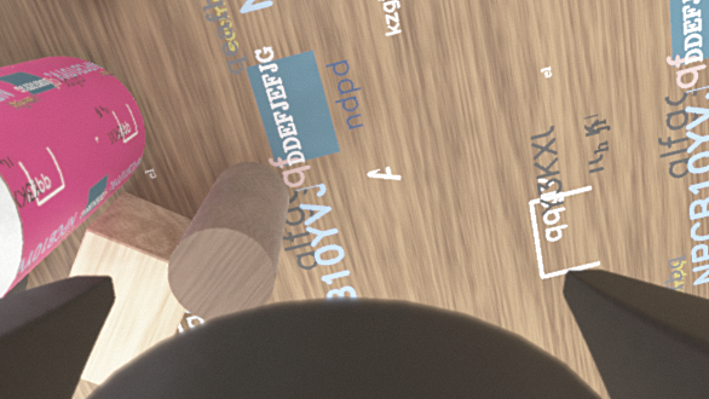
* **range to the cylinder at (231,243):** 199mm
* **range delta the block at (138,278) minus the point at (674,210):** -53mm
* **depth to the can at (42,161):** 172mm
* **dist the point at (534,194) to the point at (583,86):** 57mm
